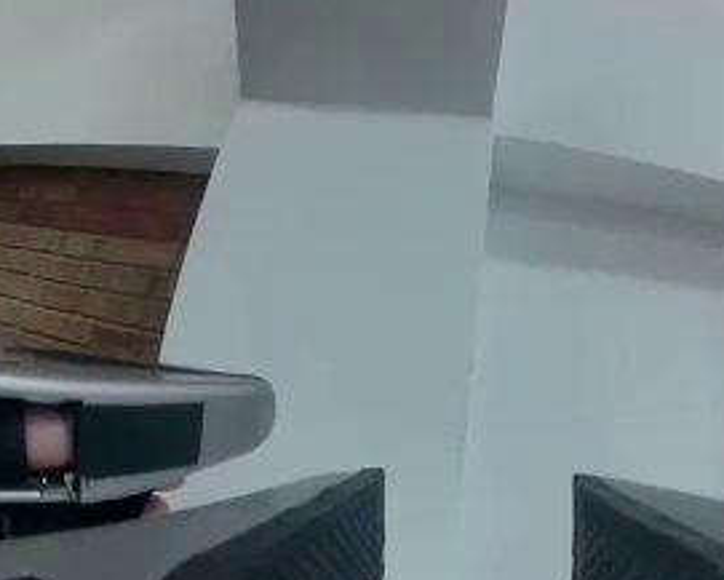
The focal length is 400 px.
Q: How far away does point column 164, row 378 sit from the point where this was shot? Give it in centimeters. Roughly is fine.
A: 12
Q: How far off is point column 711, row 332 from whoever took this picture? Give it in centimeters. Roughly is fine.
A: 58
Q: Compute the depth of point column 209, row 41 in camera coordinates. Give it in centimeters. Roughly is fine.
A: 75
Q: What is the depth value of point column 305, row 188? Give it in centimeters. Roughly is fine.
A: 57
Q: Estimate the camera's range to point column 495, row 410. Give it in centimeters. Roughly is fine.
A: 63
